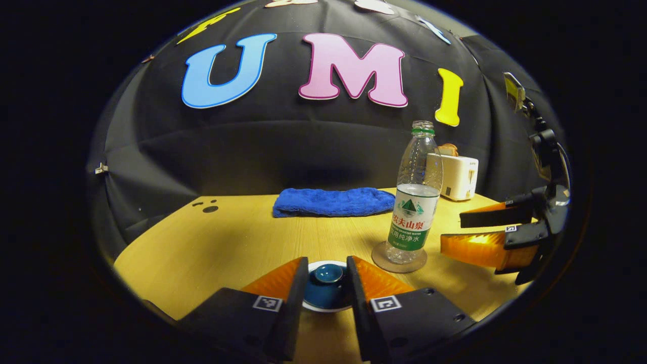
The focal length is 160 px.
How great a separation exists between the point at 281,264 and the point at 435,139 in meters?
0.671

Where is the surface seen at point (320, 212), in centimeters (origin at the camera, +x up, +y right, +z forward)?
(-7.6, -1.7, 41.0)

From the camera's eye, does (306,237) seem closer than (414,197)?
No

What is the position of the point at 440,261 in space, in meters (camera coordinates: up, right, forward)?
(-0.141, 0.185, 0.190)

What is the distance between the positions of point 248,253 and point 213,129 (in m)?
0.419

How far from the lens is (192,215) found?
0.371 metres

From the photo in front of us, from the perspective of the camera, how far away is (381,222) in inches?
14.25

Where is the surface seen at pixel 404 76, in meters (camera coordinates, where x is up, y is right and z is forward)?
(0.423, 0.266, 0.389)

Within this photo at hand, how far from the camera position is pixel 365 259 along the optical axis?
23.7 cm

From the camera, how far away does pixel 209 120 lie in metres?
0.365

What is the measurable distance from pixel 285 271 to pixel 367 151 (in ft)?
1.576

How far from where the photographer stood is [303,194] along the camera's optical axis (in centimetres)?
51.4

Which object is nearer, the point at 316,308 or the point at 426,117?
the point at 316,308

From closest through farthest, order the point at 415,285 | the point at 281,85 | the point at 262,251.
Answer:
1. the point at 415,285
2. the point at 262,251
3. the point at 281,85

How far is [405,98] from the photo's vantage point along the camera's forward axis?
429 millimetres

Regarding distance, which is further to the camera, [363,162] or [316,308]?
[363,162]

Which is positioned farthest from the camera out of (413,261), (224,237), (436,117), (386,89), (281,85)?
(436,117)

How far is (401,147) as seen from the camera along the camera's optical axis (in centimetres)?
51.9

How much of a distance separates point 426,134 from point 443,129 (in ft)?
1.655

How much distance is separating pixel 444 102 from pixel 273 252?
77.0cm

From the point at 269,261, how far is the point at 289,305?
0.644 ft

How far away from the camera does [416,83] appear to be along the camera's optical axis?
40.2cm

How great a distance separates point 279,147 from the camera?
46.4cm
